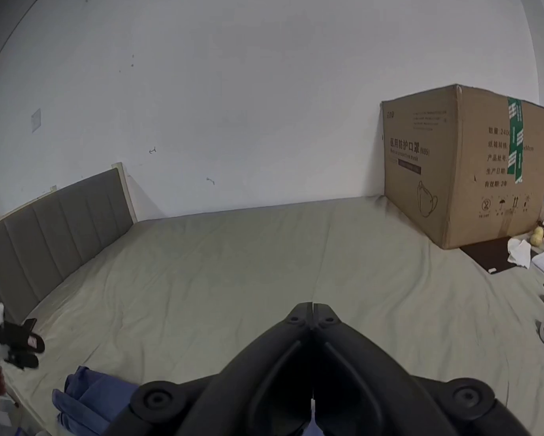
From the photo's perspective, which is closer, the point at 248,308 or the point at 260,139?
the point at 248,308

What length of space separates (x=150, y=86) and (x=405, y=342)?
1.495 m

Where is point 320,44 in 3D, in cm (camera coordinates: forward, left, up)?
(85.7, -20.0, 84.0)

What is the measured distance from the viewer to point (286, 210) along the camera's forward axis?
1.060 m

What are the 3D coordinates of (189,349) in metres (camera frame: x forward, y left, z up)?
(0.395, 0.176, -0.264)

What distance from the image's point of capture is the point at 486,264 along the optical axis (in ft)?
1.380

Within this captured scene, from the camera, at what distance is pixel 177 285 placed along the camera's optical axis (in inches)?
24.17

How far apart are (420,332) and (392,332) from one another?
5.8cm

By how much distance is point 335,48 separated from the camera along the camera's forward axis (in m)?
0.856

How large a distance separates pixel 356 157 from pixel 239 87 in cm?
68.7

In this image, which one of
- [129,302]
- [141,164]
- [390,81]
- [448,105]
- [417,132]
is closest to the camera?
[448,105]

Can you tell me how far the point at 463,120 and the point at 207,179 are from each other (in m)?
1.148

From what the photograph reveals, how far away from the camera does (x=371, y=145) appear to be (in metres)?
1.025

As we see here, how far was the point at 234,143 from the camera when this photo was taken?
109.7cm

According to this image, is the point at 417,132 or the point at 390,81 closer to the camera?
the point at 417,132

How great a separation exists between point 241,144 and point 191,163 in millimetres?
298

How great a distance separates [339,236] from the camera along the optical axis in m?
0.746

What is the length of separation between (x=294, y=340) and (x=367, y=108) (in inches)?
45.28

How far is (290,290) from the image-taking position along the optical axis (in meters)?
0.531

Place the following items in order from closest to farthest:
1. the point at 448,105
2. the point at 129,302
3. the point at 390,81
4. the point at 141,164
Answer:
1. the point at 448,105
2. the point at 129,302
3. the point at 390,81
4. the point at 141,164

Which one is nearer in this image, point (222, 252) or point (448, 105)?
point (448, 105)

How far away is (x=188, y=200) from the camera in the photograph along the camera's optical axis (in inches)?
48.70

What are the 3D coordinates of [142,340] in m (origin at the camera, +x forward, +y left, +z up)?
(0.419, 0.307, -0.276)
